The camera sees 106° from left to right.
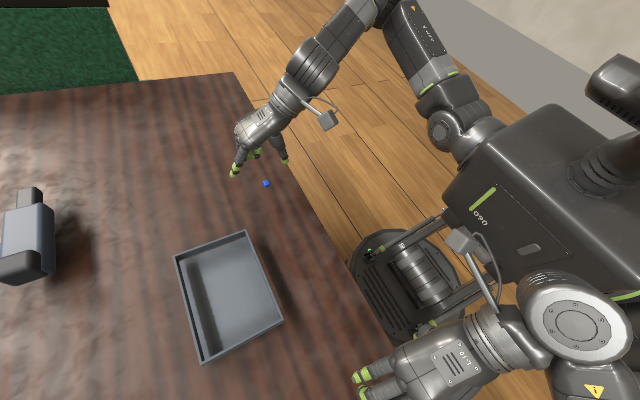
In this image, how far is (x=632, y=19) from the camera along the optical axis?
3.166 meters

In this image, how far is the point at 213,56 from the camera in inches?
83.77

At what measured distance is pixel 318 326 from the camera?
434mm

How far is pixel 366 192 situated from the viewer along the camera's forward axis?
1.590 m

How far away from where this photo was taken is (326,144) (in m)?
1.772

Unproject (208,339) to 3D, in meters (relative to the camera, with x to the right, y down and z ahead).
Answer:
(-0.179, 0.224, 0.390)

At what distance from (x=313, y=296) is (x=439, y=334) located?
23.6cm

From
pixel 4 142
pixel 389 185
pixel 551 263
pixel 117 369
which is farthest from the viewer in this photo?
pixel 389 185

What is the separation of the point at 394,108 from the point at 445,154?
616 millimetres

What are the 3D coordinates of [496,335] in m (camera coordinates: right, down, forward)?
(0.176, 0.135, 0.243)

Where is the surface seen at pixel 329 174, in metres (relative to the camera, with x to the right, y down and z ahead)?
(0.063, -0.170, 1.618)

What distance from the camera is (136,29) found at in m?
2.143

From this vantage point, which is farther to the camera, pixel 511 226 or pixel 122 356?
pixel 511 226

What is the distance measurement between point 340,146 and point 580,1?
4.676m

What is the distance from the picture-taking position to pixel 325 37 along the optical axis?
0.409 m

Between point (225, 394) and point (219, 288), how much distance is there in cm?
15.5

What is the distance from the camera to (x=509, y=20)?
4231 mm

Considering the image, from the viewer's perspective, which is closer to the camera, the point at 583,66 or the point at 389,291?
the point at 389,291

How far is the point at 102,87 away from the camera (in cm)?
66.1

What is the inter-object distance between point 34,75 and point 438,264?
149.1cm

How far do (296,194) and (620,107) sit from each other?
497 mm

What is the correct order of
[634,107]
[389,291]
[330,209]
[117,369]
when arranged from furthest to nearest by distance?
[330,209] > [389,291] > [117,369] > [634,107]

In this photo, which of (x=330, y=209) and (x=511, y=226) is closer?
(x=511, y=226)
